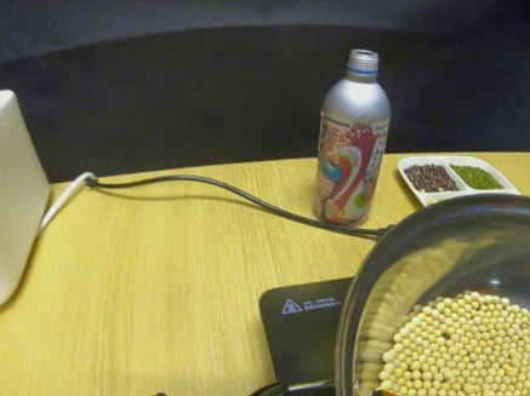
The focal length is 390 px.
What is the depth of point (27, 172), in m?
0.34
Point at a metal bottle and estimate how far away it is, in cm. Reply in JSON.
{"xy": [354, 118], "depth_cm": 29.1}
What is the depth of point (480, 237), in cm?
22.8
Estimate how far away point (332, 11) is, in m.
0.45
